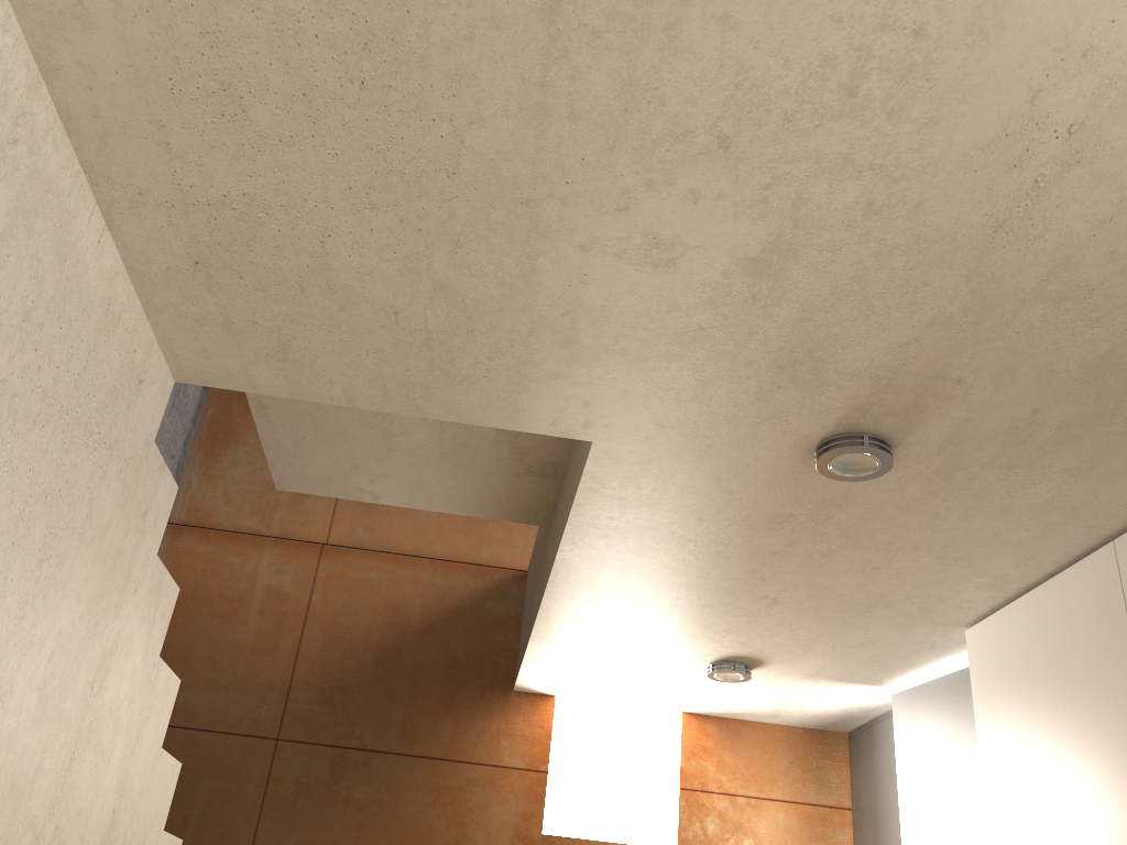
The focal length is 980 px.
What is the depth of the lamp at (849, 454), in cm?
227.0
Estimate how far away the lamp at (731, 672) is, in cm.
387.8
